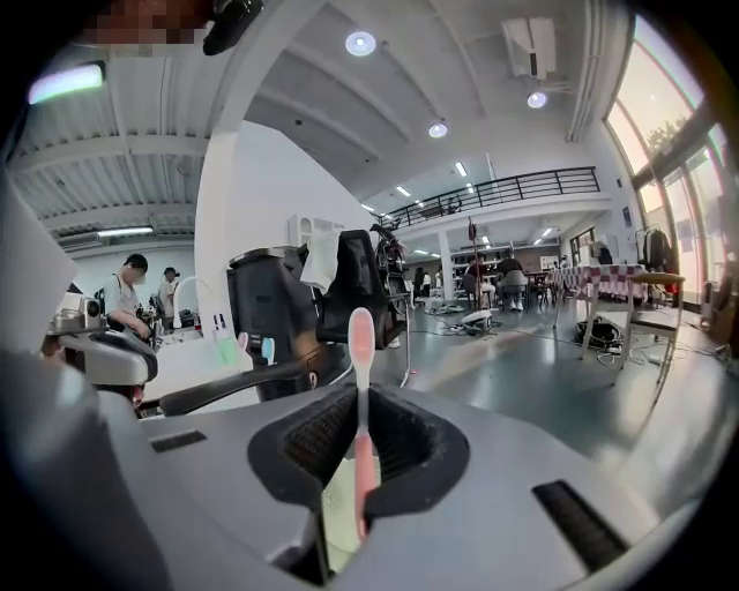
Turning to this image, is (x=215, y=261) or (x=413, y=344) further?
(x=413, y=344)

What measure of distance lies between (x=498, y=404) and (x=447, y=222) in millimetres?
5262

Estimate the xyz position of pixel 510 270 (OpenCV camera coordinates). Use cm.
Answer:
(252.7, -50.4, 249.1)

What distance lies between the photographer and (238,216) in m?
1.755

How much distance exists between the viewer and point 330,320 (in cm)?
104.8

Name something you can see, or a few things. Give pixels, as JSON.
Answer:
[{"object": "pink toothbrush", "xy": [360, 345]}]

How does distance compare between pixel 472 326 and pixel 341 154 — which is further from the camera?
pixel 341 154

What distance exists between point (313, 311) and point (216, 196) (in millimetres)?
1208

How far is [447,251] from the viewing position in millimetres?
4918

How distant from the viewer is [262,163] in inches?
76.56

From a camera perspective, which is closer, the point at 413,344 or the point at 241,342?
the point at 241,342

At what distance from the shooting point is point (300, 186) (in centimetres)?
244.2

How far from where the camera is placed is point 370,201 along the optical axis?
638.9 cm

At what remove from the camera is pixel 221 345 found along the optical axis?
1.710ft

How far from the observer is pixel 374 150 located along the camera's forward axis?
4.731 m

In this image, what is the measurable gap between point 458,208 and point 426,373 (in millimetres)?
5421

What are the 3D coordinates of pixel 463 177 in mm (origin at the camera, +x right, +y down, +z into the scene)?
(3152, -3942, 4481)

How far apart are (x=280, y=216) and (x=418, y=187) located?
5.180 m
